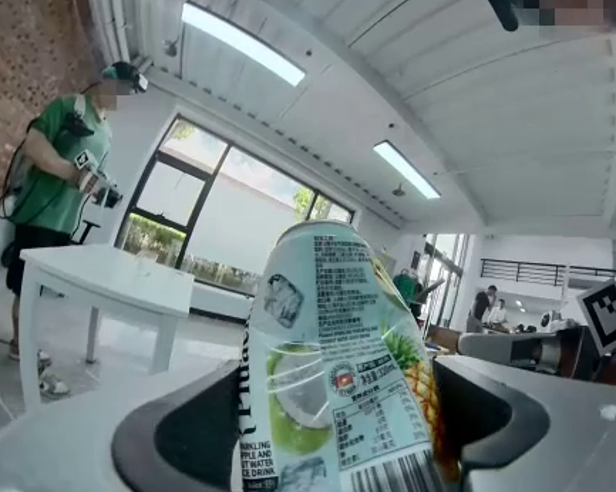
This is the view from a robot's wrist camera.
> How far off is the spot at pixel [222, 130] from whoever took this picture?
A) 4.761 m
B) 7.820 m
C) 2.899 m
C
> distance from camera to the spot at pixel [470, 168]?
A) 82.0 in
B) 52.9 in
A
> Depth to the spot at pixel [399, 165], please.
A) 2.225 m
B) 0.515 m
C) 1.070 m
A
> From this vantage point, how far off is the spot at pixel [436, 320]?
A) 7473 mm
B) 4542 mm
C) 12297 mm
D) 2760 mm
B
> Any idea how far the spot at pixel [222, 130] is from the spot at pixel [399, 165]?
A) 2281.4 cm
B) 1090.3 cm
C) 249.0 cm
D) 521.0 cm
C
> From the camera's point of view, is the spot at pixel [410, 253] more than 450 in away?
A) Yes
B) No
B
